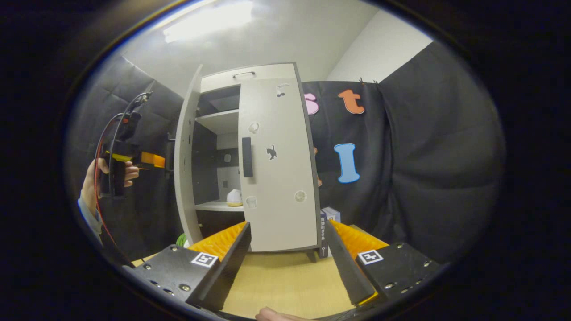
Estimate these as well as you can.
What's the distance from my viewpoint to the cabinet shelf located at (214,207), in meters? 0.495 meters.
